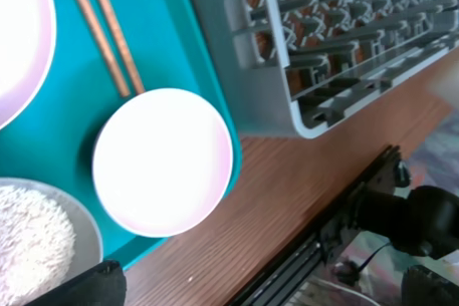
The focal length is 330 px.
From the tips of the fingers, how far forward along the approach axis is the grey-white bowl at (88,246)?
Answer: 0.119 m ahead.
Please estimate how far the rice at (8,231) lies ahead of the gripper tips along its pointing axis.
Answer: Roughly 0.110 m.
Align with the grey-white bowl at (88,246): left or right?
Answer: Left, no doubt.
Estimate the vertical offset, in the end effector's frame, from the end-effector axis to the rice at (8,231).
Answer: The TCP, moving up or down in the gripper frame to center on the rice at (8,231), needs to go 0.070 m down.
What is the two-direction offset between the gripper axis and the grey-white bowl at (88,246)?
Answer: Move 0.131 m to the left and 0.091 m down.
